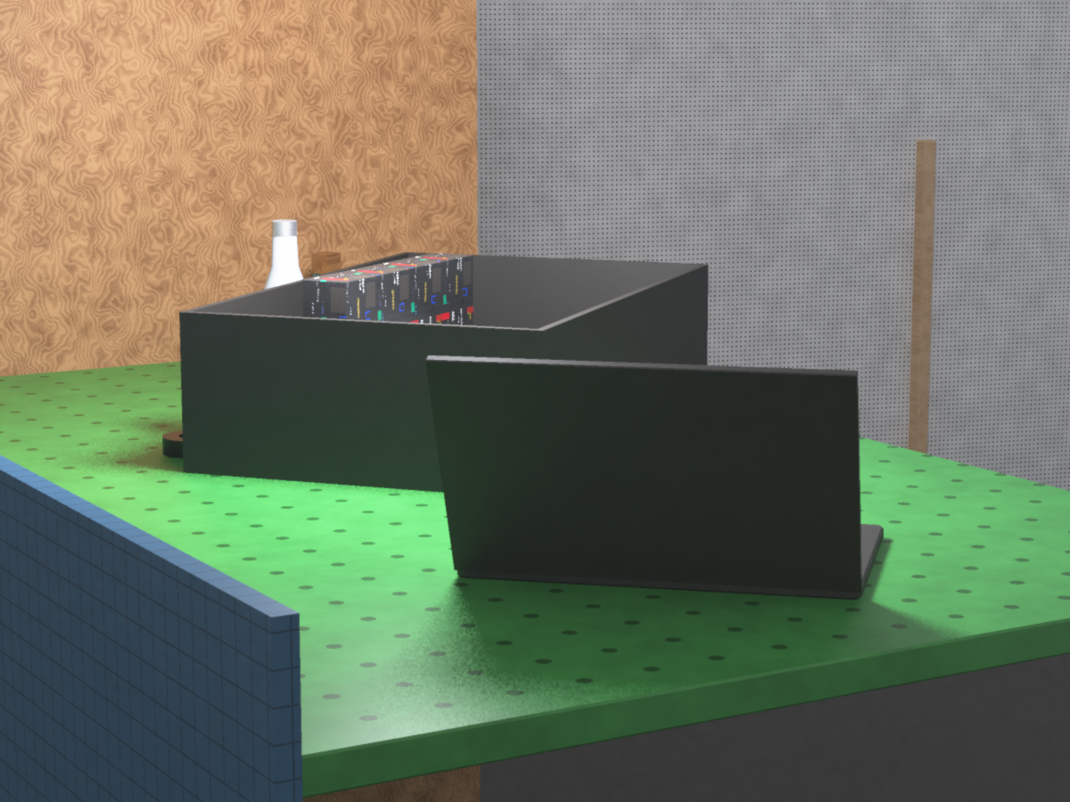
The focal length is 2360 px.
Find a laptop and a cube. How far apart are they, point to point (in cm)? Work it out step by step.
Laptop: at (653, 475), depth ≈ 193.4 cm
Cube: at (325, 262), depth ≈ 319.6 cm
Gap across the image ≈ 45.3 cm
Depth gap = 319.6 - 193.4 = 126.2 cm
Straight-line distance = √(gap across the image² + depth gap²) = √(45.3² + 126.2²) = 134.1 cm
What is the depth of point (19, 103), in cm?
305.1
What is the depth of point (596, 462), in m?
1.938
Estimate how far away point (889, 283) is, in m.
5.404
